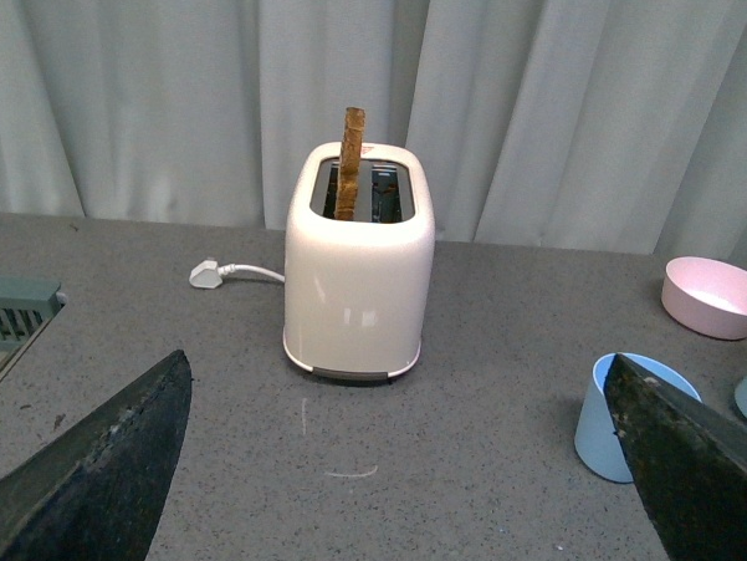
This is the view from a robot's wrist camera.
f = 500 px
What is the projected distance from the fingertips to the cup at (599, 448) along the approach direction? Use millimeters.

194 mm

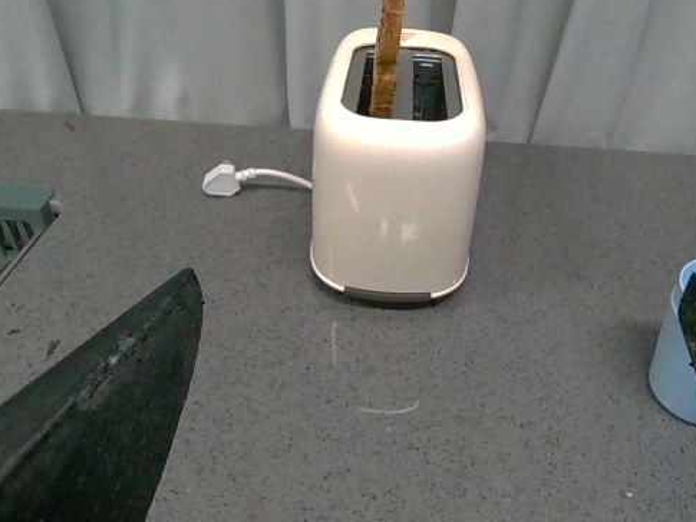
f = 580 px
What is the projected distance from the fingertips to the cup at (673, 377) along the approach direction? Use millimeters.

197 mm

